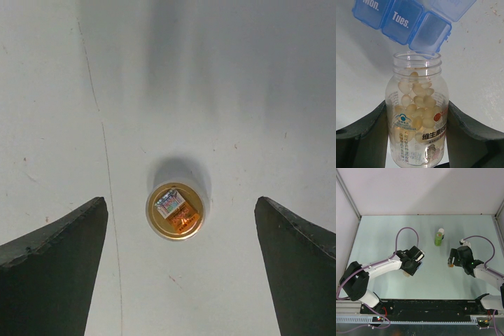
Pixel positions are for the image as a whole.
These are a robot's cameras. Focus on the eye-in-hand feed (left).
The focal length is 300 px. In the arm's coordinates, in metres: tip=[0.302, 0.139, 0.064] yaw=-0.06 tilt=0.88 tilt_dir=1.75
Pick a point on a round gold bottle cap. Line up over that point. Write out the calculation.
Round gold bottle cap: at (176, 211)
Spot straight below the gripper: (199, 194)
Error right in the picture ~ -0.013 m
Error up in the picture ~ -0.011 m
Picture right, in the arm's axes = (cos(yaw), sin(yaw)) = (cos(-0.06), sin(-0.06)) = (0.998, -0.060)
Picture up, in the arm's axes = (-sin(yaw), cos(yaw)) = (0.060, 0.998)
Move = error right * picture right + error up * picture up = -0.013 * (0.998, -0.060) + (-0.011) * (0.060, 0.998) = (-0.014, -0.010) m
New position = tip + move = (0.302, 0.139) + (-0.014, -0.010) = (0.288, 0.129) m
Distance to move = sqrt((-0.014)**2 + (-0.010)**2) = 0.017 m
Already lined up (within 0.02 m)? 0.017 < 0.02, so yes
